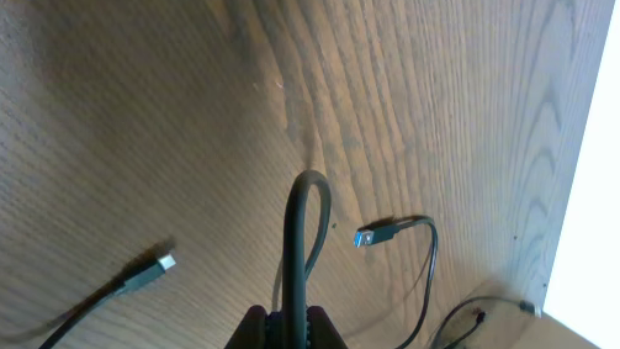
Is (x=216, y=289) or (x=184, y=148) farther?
(x=216, y=289)

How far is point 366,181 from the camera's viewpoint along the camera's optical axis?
28.4 cm

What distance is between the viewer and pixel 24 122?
13.4cm

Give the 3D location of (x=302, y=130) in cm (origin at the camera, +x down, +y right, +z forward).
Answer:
(-2.4, -0.4, 22.2)

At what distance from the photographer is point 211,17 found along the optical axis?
0.161 meters

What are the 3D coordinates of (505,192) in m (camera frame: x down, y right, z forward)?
(0.022, 0.226, 0.475)

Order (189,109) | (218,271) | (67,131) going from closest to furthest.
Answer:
(67,131), (189,109), (218,271)

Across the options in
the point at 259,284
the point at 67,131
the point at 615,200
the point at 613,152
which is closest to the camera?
the point at 67,131

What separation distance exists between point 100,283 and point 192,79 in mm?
106

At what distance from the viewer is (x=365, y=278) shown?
35.3 centimetres

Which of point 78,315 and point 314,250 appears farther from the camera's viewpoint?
point 314,250

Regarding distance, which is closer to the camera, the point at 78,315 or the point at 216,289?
the point at 78,315

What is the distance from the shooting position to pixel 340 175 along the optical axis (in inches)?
10.34

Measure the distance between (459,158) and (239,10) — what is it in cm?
25.4

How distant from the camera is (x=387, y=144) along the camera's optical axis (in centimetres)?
27.9

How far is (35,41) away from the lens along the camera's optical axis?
12.7 centimetres

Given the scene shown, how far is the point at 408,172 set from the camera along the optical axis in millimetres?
314

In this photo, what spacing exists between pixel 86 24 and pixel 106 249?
9.9 centimetres

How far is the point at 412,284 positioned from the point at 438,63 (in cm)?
24.8

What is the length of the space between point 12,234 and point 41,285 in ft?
0.098

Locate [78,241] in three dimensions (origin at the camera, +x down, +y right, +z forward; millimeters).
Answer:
(29, -101, 167)

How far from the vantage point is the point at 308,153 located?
0.767ft
